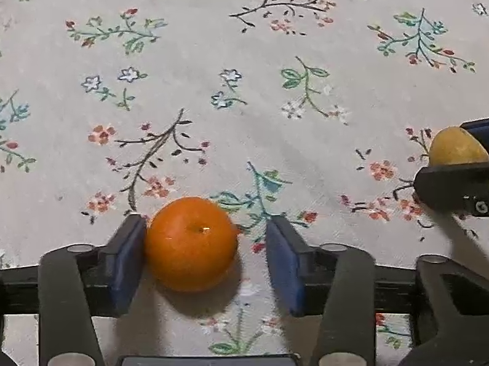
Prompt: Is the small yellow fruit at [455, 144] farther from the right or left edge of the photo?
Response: left

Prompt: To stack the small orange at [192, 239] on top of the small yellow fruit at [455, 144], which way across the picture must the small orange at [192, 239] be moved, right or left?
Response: right

